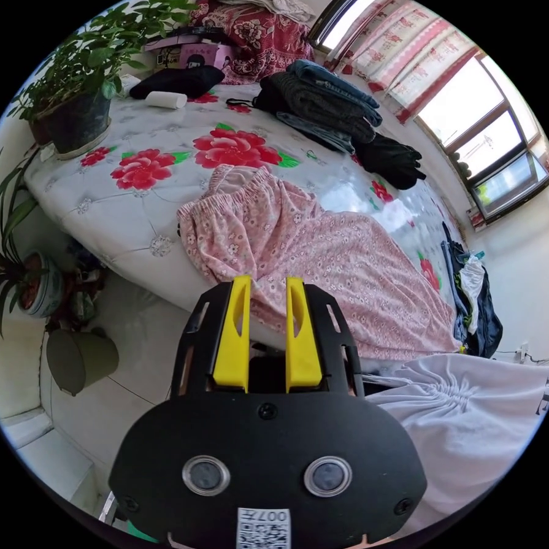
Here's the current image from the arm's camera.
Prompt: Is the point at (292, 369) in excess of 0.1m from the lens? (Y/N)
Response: N

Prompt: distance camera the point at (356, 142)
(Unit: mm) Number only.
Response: 554

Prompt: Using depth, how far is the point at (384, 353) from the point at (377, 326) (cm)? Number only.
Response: 6.6

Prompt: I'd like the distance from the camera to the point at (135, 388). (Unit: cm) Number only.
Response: 65.1

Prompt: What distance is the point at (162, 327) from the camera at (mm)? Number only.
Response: 852

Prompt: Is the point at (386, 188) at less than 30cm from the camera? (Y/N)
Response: N

